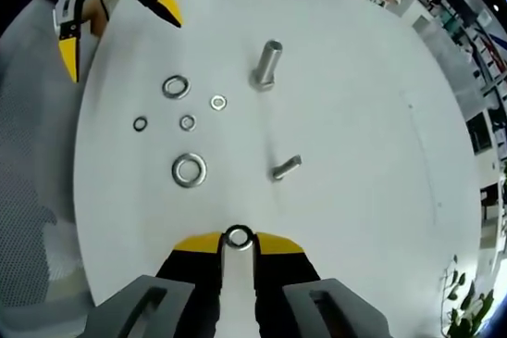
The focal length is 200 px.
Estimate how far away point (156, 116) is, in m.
0.211
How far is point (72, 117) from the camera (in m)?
0.206
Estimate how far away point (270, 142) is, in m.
0.214
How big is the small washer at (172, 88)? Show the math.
Real size ≈ 3.3 cm
Edges: (163, 91), (189, 83)
Size in pixels = √((189 − 163)² + (91 − 83)²) = 27 px
